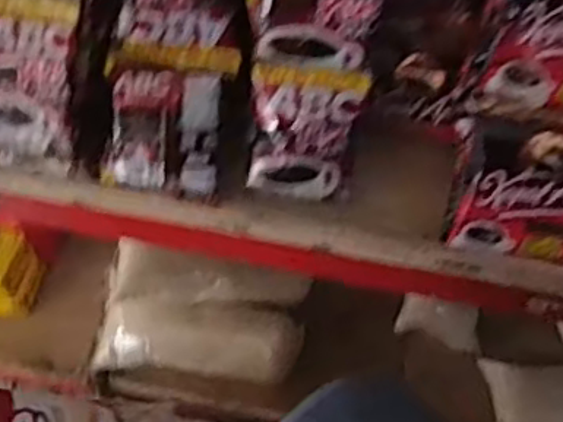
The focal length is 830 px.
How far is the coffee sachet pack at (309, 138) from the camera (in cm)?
53.1
